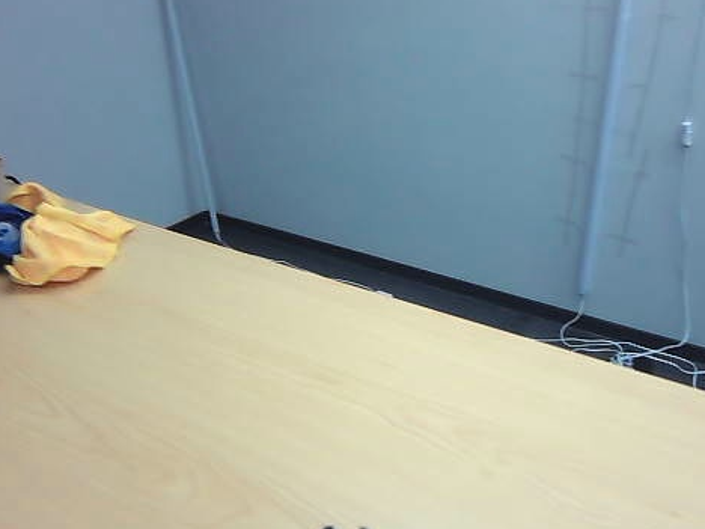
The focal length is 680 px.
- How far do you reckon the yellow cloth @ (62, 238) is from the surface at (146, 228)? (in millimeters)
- Approx. 167 millimeters
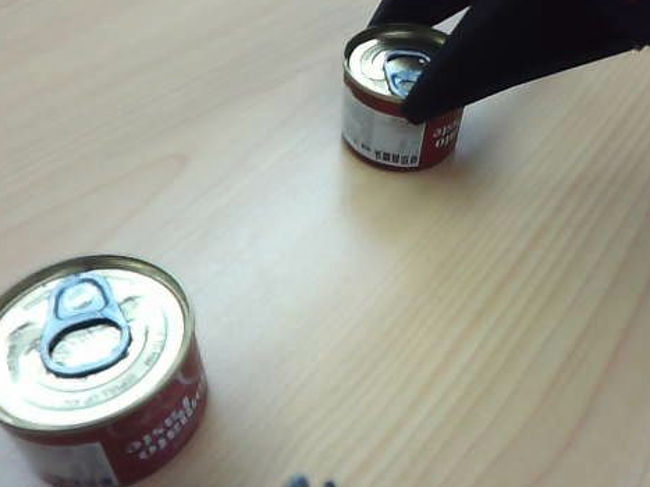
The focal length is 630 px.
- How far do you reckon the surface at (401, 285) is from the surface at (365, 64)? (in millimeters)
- Approx. 92 millimeters
